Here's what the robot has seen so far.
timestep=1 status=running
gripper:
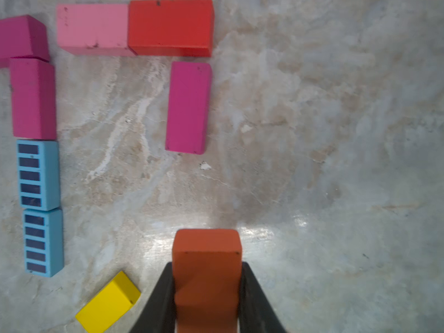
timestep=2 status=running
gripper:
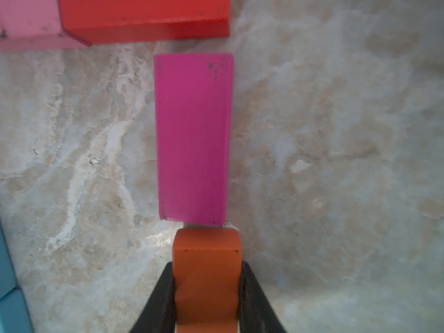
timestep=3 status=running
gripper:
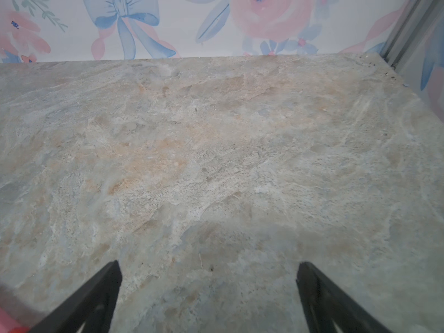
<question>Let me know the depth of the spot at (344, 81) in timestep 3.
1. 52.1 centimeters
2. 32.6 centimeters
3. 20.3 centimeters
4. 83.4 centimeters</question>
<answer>2</answer>
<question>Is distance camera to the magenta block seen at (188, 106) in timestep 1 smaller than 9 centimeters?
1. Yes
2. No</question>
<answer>2</answer>
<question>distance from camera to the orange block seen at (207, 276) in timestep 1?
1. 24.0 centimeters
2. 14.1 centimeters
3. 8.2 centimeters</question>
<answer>3</answer>
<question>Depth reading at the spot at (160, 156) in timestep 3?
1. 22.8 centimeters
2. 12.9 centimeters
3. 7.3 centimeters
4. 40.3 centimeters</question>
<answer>1</answer>
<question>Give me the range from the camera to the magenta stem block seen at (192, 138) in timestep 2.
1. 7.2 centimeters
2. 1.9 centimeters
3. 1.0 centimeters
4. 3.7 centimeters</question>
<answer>1</answer>
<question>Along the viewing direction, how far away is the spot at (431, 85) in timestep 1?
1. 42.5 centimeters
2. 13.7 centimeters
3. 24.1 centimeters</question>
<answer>2</answer>
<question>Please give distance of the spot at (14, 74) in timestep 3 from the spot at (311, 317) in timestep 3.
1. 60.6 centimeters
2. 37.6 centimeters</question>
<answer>1</answer>
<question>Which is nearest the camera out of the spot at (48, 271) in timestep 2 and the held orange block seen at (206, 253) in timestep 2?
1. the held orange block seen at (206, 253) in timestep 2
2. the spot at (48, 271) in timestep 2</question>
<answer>1</answer>
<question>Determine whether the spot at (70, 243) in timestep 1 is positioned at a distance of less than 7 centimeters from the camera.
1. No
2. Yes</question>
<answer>1</answer>
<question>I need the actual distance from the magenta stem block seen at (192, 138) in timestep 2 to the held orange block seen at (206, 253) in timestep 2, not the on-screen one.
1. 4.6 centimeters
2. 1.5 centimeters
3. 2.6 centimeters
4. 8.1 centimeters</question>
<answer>1</answer>
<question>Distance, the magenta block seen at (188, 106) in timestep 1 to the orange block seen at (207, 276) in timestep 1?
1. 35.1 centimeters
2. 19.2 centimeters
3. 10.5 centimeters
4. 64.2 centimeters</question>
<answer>3</answer>
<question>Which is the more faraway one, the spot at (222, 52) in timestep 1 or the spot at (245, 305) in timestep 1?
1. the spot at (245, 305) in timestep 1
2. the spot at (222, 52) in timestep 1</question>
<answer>2</answer>
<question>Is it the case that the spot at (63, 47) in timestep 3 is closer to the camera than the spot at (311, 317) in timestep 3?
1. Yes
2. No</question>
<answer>2</answer>
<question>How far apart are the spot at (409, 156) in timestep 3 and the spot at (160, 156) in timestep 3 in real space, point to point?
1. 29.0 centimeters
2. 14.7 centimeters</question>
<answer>1</answer>
